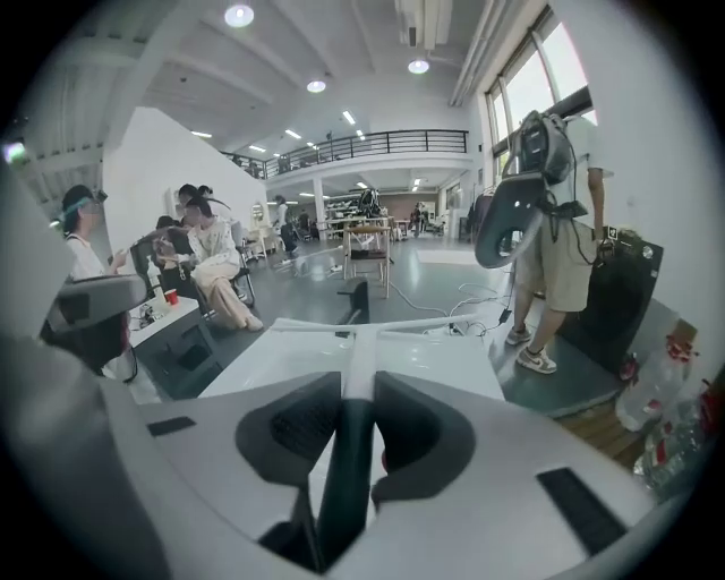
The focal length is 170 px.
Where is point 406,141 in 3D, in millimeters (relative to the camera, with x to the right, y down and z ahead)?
(1172, -4202, 3917)

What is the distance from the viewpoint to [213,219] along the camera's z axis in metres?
1.048

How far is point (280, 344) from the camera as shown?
434mm

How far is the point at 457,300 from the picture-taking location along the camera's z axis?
1.535m

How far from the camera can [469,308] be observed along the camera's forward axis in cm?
139.0

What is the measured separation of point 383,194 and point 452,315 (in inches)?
211.71

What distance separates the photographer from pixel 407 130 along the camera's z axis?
12.316 ft

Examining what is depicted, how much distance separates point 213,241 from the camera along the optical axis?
1.088 meters

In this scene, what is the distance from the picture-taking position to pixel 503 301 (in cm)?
144.7

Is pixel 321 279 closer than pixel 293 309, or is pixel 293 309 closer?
pixel 293 309

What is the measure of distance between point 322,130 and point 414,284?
20.034 feet

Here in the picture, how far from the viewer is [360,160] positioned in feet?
14.273

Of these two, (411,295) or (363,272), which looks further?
(363,272)

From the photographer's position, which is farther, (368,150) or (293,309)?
(368,150)

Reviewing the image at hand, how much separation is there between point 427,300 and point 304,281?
161.9 centimetres

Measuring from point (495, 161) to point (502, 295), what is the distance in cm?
353.1

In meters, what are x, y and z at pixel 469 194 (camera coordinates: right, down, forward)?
(2.852, -2.589, 3.915)
